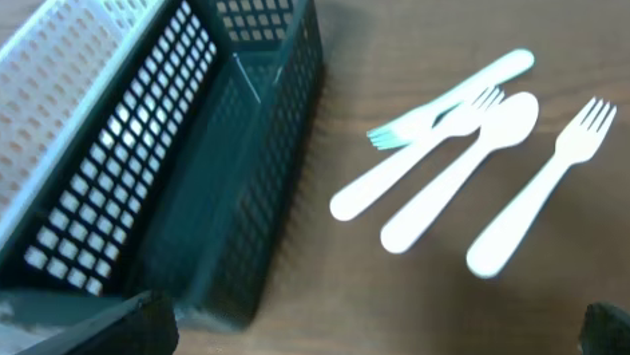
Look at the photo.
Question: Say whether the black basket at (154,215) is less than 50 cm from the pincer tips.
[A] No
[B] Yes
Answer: [B]

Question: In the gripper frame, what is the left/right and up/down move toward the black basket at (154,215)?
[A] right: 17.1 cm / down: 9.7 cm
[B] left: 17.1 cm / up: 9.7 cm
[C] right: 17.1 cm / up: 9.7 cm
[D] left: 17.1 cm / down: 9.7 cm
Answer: [D]

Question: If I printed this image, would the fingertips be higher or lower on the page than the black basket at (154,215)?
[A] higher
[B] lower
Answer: [B]

